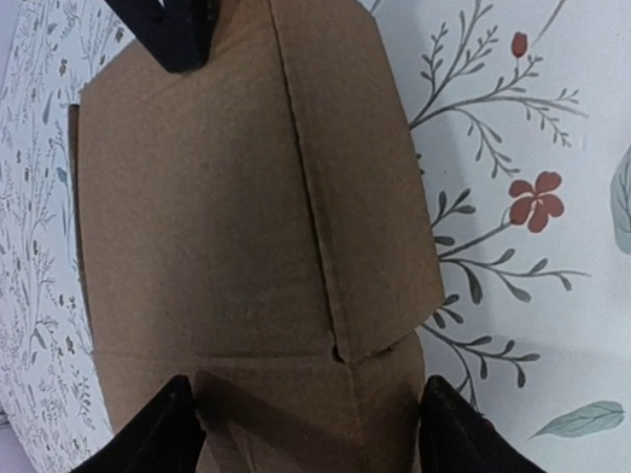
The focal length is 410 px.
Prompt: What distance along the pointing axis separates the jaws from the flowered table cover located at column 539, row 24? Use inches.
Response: 2.2

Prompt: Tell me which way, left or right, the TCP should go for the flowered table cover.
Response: right

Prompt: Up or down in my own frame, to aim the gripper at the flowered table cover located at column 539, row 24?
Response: up

